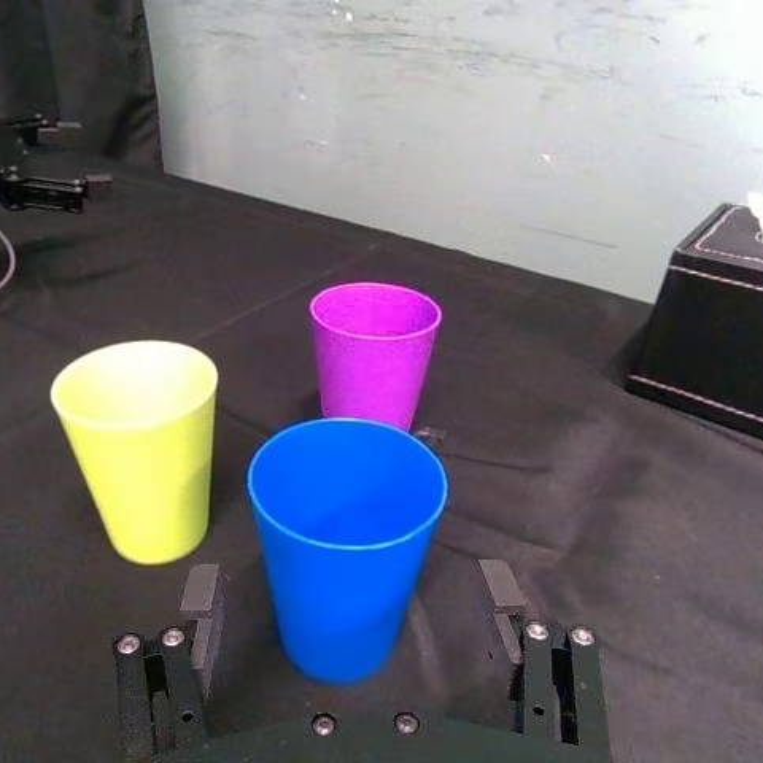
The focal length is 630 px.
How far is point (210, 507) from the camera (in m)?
0.304
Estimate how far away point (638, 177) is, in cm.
70.4
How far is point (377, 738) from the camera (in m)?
0.116
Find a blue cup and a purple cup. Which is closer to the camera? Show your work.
Blue cup: at (347, 491), depth: about 24.1 cm
Purple cup: at (379, 321), depth: about 34.3 cm
Depths: 24.1 < 34.3
Closer: blue cup
